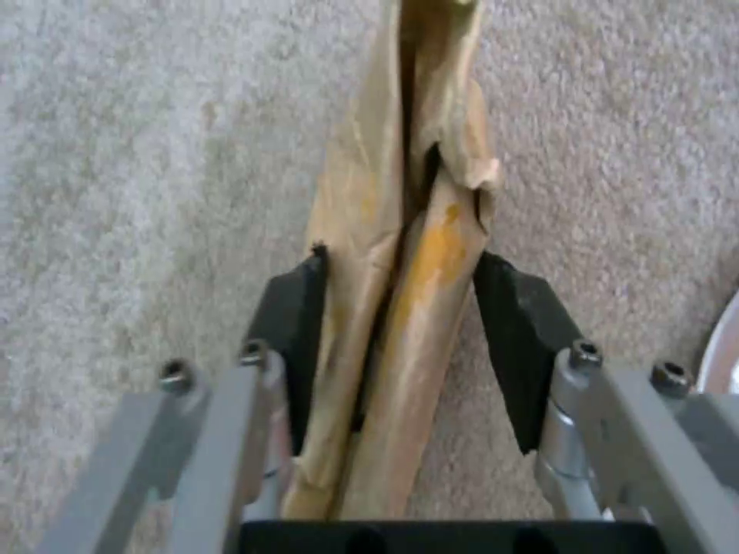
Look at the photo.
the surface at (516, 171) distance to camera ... 13.2 cm
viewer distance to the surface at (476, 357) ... 12.9 cm
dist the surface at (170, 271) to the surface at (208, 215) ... 2.1 cm
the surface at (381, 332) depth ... 12.0 cm
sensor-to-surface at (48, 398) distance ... 13.9 cm
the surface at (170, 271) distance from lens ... 13.9 cm
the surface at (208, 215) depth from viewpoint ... 14.0 cm
